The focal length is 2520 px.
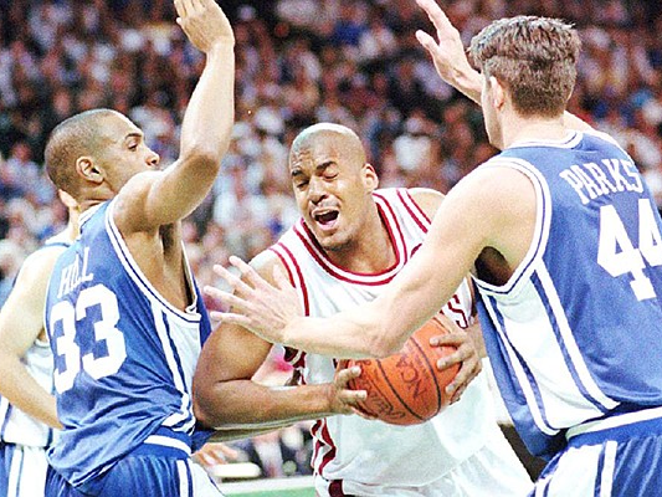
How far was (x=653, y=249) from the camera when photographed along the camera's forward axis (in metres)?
7.54

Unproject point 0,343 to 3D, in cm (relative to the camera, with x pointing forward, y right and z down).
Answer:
(1120, -147, 42)

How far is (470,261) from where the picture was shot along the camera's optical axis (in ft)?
24.2

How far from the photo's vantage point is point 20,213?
77.9 ft

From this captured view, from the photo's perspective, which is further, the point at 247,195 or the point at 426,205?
the point at 247,195

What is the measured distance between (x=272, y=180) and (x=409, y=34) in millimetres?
7531

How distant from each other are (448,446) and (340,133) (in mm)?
1291

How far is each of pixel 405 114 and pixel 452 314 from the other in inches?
859

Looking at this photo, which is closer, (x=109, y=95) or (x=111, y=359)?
(x=111, y=359)

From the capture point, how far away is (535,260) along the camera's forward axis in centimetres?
733

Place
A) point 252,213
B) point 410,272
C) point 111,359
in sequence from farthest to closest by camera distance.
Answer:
point 252,213, point 111,359, point 410,272

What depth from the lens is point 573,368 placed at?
24.0 ft

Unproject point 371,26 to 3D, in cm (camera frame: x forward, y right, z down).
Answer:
(3325, 54, -292)

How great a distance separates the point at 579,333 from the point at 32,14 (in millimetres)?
23575

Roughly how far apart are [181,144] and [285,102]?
21.6m

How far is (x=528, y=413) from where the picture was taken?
24.8ft

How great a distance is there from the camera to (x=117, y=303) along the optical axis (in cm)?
889

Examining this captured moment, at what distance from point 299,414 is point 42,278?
2515 mm

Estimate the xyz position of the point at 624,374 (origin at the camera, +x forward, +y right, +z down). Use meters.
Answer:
(7.24, 0.84, 0.36)

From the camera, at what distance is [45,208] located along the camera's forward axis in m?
24.2

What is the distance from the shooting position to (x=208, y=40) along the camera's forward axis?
28.8 feet

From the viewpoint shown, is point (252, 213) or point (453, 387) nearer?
point (453, 387)

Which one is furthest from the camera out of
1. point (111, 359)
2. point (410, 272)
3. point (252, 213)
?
point (252, 213)
